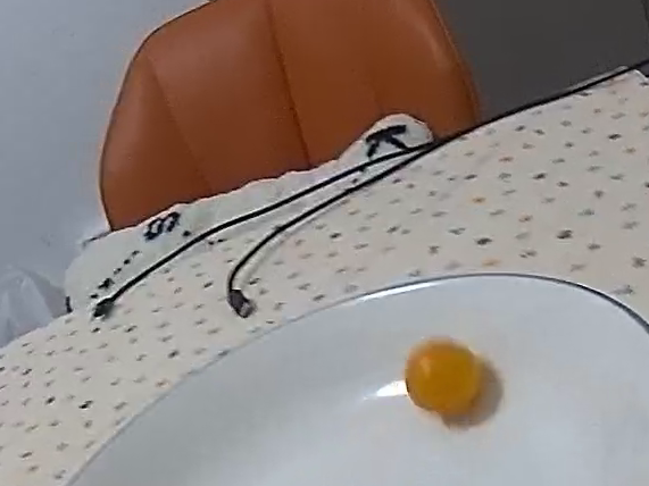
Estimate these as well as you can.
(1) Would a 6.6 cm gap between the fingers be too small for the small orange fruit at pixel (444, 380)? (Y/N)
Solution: N
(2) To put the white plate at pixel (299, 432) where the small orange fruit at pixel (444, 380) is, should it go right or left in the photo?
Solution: Right
